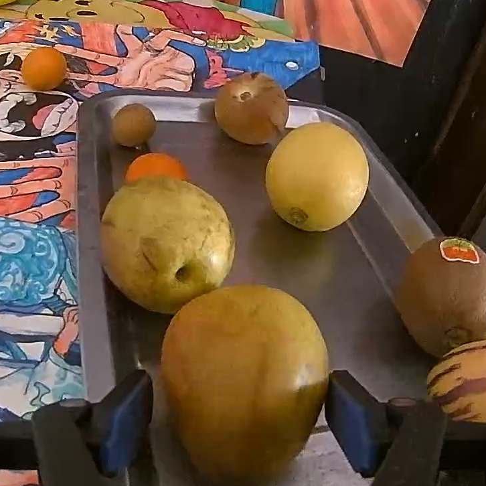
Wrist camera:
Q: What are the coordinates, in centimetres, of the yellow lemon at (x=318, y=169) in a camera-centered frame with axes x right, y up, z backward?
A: [3.9, 4.5, -24.0]
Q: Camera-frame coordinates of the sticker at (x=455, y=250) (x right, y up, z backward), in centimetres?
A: [9.8, 0.4, -21.0]
